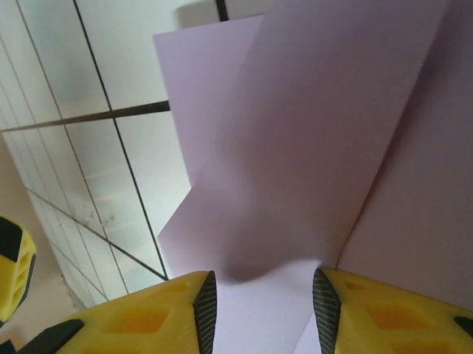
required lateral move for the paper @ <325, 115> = right
